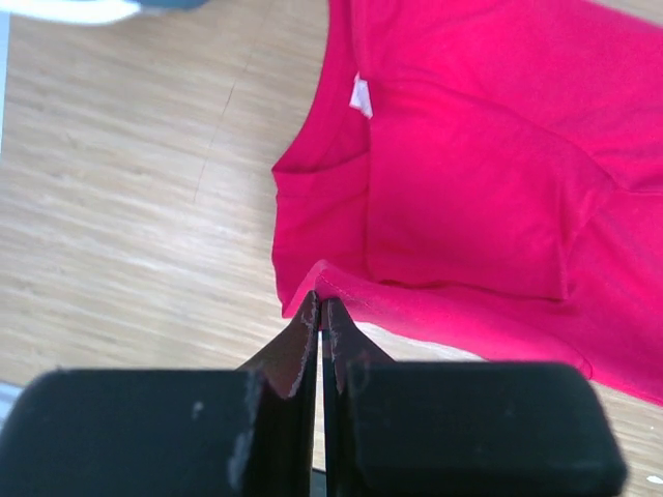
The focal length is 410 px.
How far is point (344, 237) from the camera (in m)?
0.34
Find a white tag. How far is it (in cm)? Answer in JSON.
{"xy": [361, 94], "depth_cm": 31.1}
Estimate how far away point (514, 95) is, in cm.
31.0
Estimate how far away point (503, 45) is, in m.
0.30
